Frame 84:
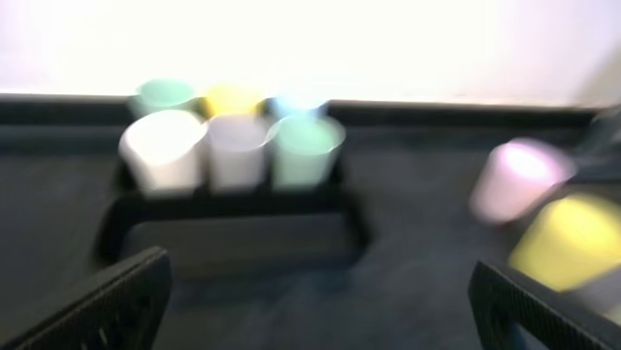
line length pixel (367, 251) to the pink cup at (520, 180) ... 21.1 cm
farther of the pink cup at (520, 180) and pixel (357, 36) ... Pixel (357, 36)
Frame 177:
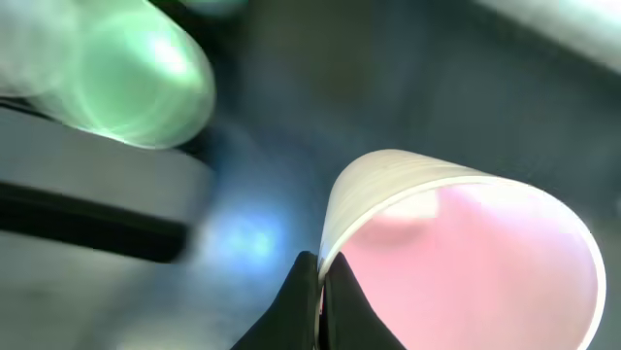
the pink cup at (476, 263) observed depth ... 13.2 cm
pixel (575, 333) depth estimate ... 10.0 cm
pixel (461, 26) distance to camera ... 29.2 cm
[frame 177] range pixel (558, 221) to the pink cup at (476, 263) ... 3.9 cm
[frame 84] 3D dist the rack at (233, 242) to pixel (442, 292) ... 23.6 cm
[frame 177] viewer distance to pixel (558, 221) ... 10.1 cm
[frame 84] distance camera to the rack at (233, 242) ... 35.1 cm
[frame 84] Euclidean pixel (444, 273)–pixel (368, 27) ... 35.6 cm
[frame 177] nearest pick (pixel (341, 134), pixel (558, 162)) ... Pixel (341, 134)
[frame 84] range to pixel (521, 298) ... 7.4 cm
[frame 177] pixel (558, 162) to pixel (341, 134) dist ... 25.9 cm
